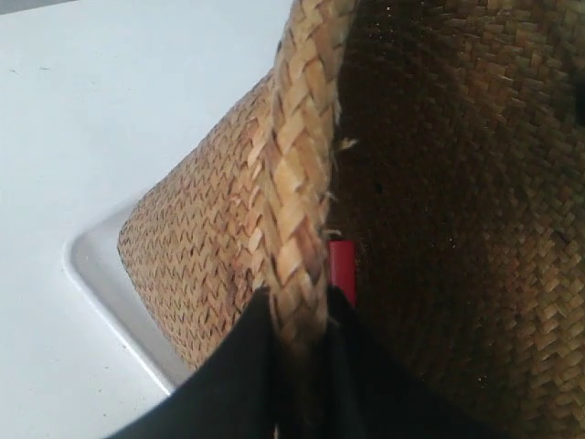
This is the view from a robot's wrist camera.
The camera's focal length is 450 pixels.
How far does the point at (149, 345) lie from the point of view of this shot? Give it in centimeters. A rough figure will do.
34 cm
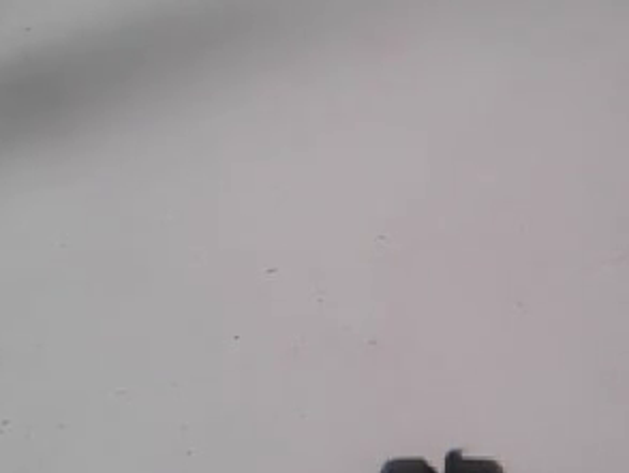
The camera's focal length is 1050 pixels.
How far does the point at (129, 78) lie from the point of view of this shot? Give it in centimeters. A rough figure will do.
52 cm
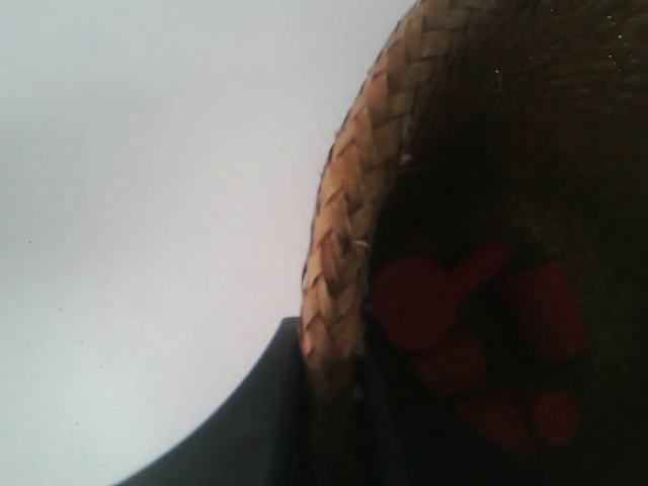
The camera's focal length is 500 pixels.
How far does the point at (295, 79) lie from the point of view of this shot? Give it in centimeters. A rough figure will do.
38 cm
